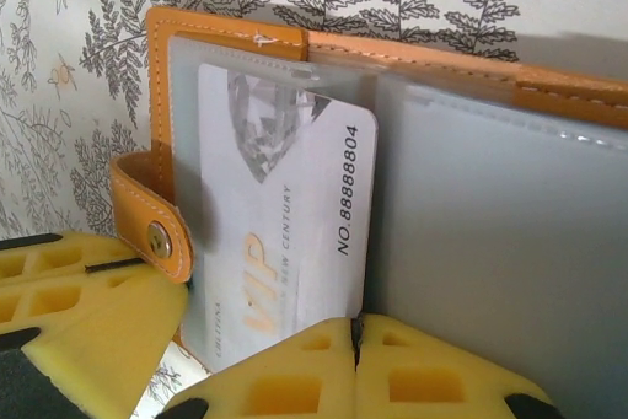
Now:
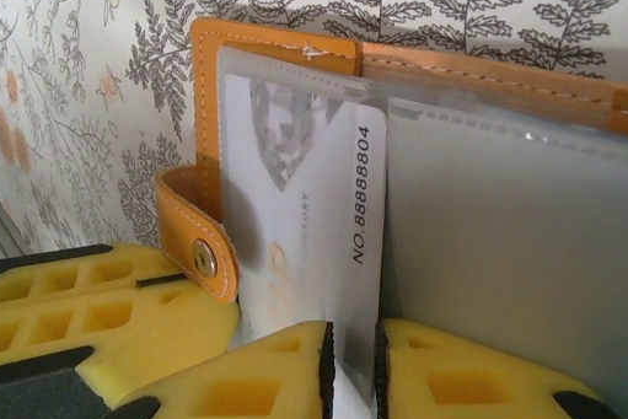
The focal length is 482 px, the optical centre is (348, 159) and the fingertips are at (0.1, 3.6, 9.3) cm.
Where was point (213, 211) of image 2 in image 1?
[167, 195]
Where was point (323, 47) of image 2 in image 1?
[273, 35]
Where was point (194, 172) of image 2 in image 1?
[149, 157]
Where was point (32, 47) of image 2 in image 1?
out of view
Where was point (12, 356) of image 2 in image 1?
out of view
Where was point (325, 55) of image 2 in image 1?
[274, 43]
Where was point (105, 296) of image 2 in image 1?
[53, 282]
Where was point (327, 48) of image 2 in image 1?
[276, 36]
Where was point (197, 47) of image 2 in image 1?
[152, 35]
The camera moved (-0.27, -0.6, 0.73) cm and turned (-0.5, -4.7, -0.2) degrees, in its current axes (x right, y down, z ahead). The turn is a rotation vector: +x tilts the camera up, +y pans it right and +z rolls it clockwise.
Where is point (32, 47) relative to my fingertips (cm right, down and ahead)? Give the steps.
Match in image 1: out of view, so can't triangulate
Depth ≈ 24.0 cm
Right of the camera ≈ -16.0 cm
Down from the camera ≈ -5.7 cm
From the fingertips = (right, down, depth) - fingertips = (-16.0, -5.7, 24.0) - (0.1, 3.6, 9.3) = (-16.1, -9.3, 14.7) cm
Would closing now pinch that exact spot? no
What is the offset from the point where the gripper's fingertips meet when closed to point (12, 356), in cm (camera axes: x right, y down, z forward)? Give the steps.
Match in image 1: out of view, so can't triangulate
Depth ≈ 10.0 cm
Right of the camera ≈ -7.1 cm
Down from the camera ≈ 4.2 cm
From the fingertips = (right, down, depth) - fingertips = (-7.1, 4.2, 10.0) - (0.1, 3.6, 9.3) = (-7.2, 0.6, 0.7) cm
Would closing now pinch that exact spot? no
